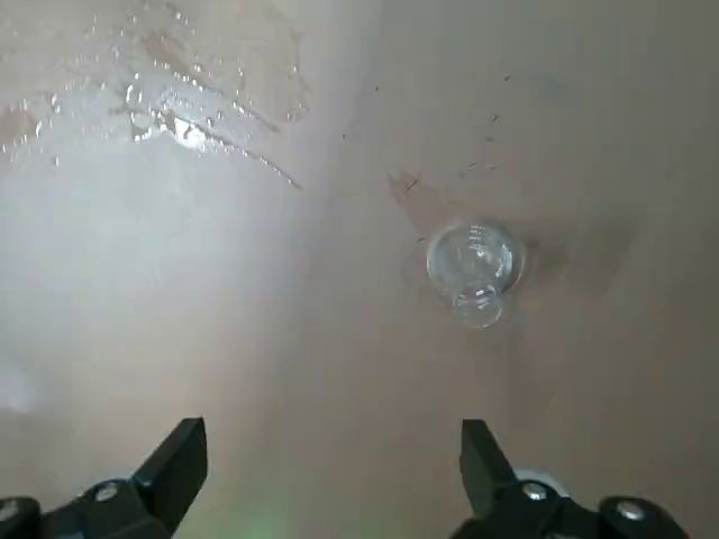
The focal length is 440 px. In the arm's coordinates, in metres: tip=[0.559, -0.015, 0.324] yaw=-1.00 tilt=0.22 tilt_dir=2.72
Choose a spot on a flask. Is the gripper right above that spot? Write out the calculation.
Flask: pixel (473, 267)
Going straight down, the gripper lands at: (409, 253)
Gap right in the picture: about 0.066 m
Gap up in the picture: about -0.012 m
Picture right, in the arm's axes = (cos(yaw), sin(yaw)) = (cos(-1.00), sin(-1.00)) = (0.540, -0.841)
Picture up, in the arm's axes = (-sin(yaw), cos(yaw)) = (0.841, 0.540)
Move = gap right * picture right + gap up * picture up = 0.066 * (0.540, -0.841) + (-0.012) * (0.841, 0.540) = (0.026, -0.062) m
Goal = tip + move = (0.559, -0.015) + (0.026, -0.062) = (0.585, -0.077) m
Distance to move = sqrt(0.026^2 + (-0.062)^2) = 0.067 m
Lined up (within 0.02 m)? 0.067 >= 0.02, so no
